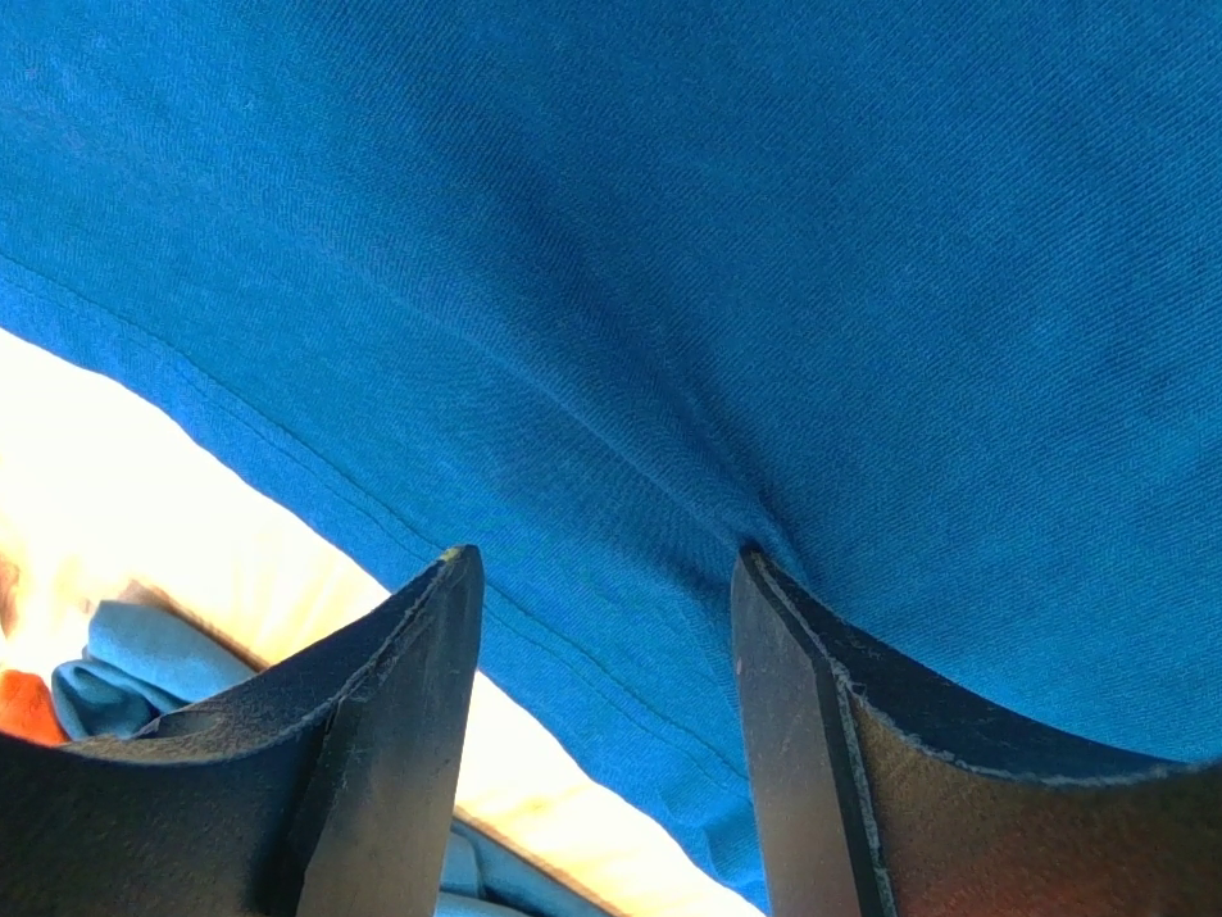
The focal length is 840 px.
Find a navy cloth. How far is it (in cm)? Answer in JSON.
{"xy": [904, 290], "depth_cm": 11.7}
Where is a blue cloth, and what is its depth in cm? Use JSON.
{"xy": [153, 668], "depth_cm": 24.4}
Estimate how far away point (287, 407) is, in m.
0.185
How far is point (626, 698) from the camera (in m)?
0.195
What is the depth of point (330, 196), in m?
0.141
